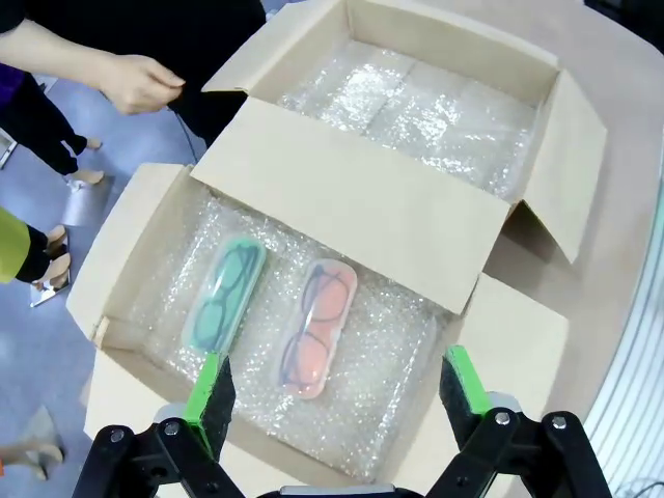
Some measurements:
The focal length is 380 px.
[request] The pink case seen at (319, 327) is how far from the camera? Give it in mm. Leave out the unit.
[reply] 447
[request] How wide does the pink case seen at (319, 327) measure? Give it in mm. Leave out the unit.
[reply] 56
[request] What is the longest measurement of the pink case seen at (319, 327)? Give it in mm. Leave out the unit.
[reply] 169
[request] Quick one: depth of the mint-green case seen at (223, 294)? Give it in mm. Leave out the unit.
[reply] 448
